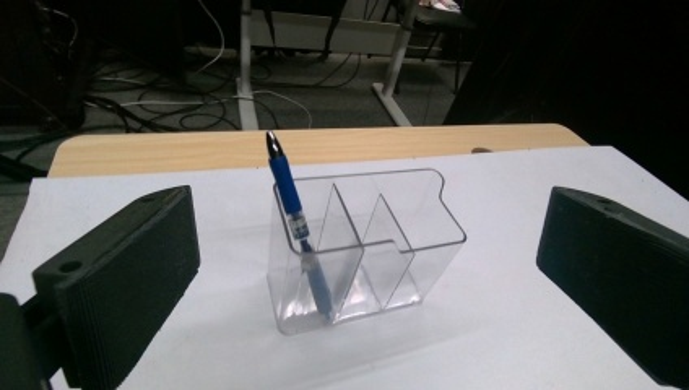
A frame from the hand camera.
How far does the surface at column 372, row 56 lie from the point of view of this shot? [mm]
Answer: Roughly 2285 mm.
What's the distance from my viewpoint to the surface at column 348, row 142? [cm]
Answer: Roughly 47.4 cm.
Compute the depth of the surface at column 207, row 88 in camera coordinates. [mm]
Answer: Roughly 1625 mm.
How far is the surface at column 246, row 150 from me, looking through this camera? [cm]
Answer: Roughly 43.4 cm.
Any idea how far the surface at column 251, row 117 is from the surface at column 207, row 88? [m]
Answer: Roughly 0.317 m.
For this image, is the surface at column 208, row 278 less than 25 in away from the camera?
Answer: Yes.
